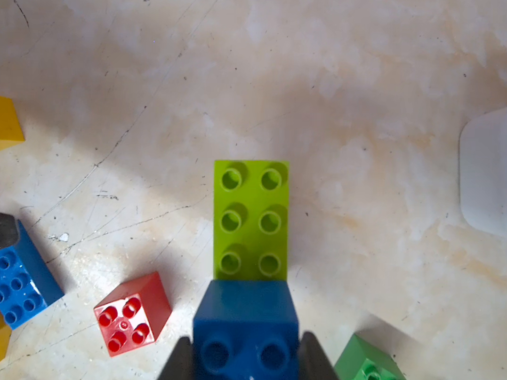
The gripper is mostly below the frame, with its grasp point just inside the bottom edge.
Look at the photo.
tip-to-small green plastic brick at (251, 183) offset:
right by 0.005 metres, up by 0.028 metres and forward by 0.054 metres
claw tip to the blue brick at (15, 275) distance:
0.199 metres
